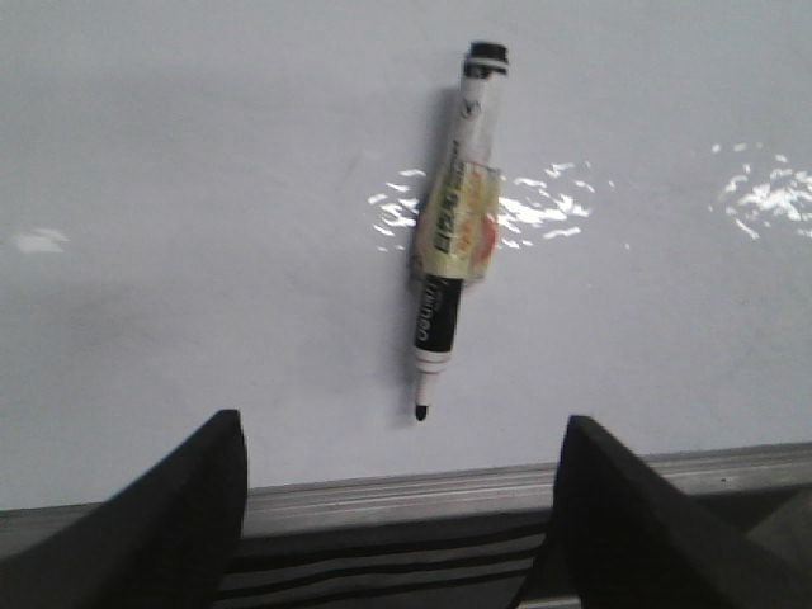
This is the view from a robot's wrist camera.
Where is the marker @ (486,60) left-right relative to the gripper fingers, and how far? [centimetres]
Should be 2.8 centimetres to the right.
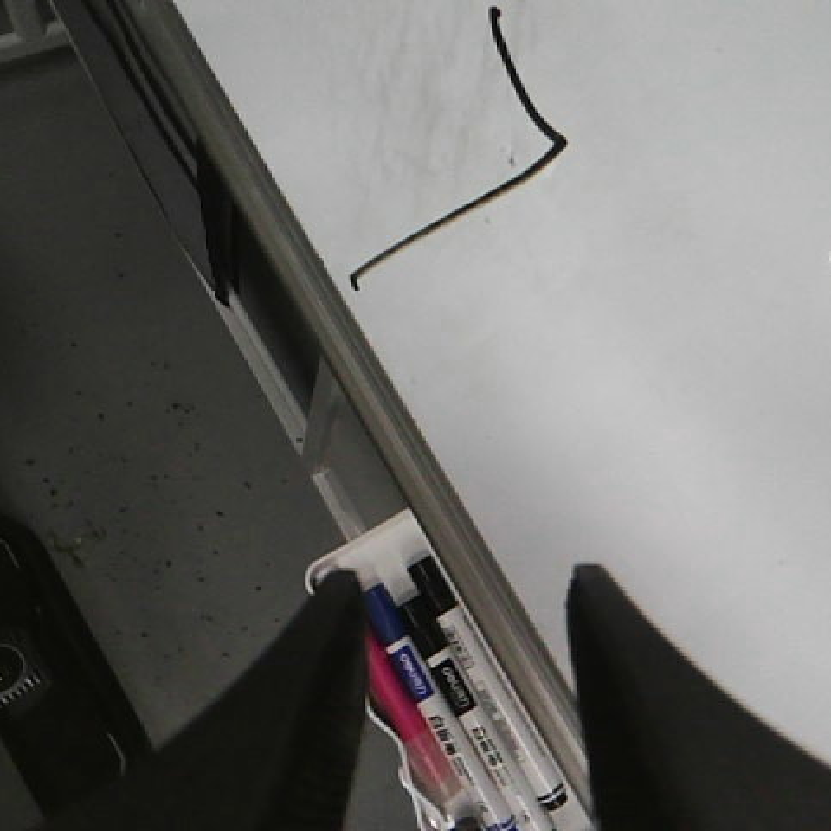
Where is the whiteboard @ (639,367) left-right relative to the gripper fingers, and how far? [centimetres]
Should be 5.4 centimetres to the right.
